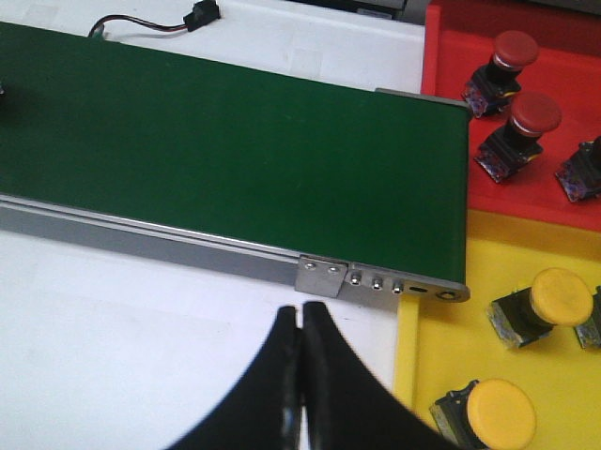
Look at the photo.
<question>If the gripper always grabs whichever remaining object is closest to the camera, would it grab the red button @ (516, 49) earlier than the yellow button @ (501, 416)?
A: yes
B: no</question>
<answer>B</answer>
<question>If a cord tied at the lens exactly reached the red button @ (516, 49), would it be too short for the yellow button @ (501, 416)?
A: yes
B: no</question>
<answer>B</answer>
